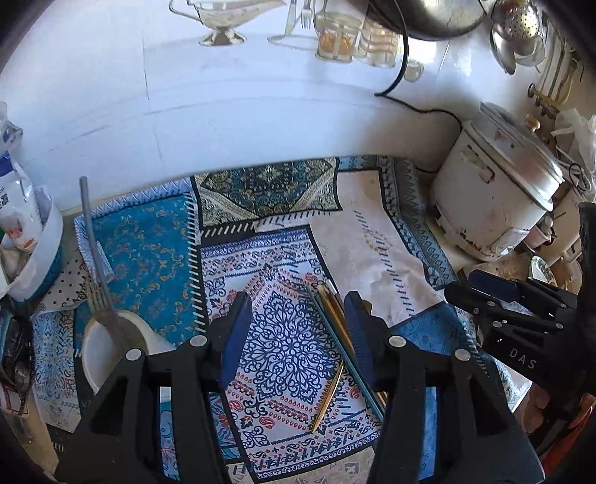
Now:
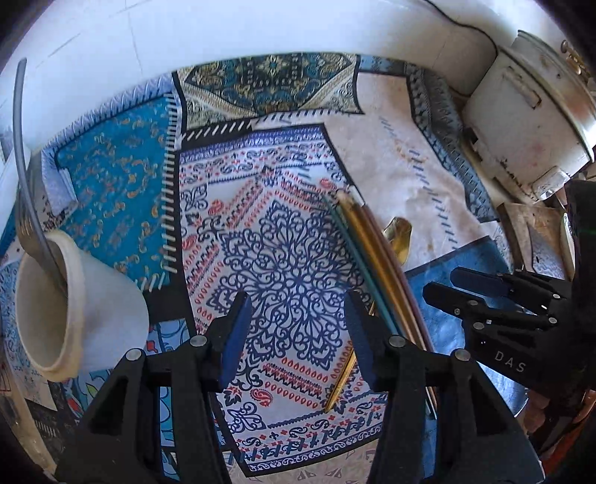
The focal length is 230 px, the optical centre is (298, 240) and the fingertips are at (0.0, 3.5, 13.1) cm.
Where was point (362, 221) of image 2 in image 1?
[334, 305]
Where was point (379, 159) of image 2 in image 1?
[351, 251]
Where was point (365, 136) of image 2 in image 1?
[341, 231]
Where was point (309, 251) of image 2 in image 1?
[297, 326]
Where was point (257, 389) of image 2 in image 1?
[264, 417]
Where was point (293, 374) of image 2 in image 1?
[288, 407]
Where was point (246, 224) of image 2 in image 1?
[254, 308]
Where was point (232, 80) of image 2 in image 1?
[238, 185]
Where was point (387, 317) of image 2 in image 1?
[353, 369]
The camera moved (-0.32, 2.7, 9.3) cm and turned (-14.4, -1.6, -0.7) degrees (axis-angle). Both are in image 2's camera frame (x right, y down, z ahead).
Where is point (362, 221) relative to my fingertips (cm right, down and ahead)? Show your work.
Same point in image 1: (334, 305)
Lens distortion: too large to triangulate
Depth ≈ 19.1 cm
Right of the camera ≈ 5.5 cm
Down from the camera ≈ -1.6 cm
From the fingertips = (right, down, depth) - fingertips = (5.5, -1.6, 19.1) - (0.0, 3.5, 13.1) = (5.5, -5.1, 6.0) cm
Would the fingertips close on that exact spot? no
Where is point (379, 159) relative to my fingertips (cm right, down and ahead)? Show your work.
Same point in image 1: (351, 251)
Lens distortion: too large to triangulate
Depth ≈ 24.1 cm
Right of the camera ≈ 9.2 cm
Down from the camera ≈ -9.3 cm
From the fingertips = (right, down, depth) - fingertips = (9.2, -9.3, 24.1) - (0.0, 3.5, 13.1) = (9.2, -12.8, 11.0) cm
Would the fingertips close on that exact spot? no
